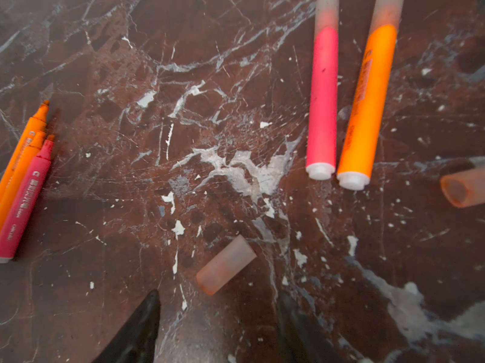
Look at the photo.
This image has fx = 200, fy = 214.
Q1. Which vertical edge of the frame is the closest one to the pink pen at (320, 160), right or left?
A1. right

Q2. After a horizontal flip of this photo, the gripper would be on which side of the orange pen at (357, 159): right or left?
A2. right

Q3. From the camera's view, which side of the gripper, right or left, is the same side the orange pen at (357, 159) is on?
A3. right

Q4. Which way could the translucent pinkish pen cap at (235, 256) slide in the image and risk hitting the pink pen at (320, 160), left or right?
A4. right

